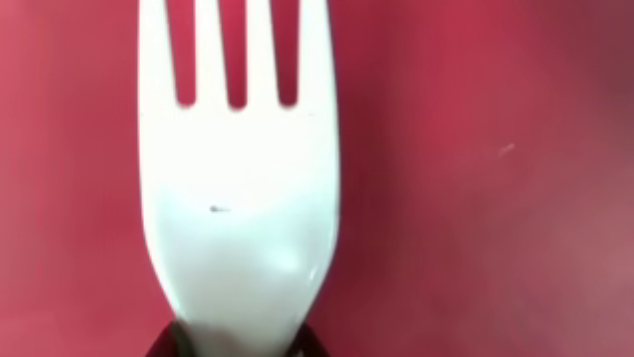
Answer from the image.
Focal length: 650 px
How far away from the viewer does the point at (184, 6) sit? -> 3.4 inches
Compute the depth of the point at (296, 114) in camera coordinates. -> 3.2 inches
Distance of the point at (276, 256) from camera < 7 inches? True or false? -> True
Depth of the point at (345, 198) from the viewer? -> 4.2 inches
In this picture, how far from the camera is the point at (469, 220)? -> 4.3 inches
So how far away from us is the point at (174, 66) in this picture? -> 3.1 inches
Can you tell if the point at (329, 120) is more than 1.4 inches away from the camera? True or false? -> True
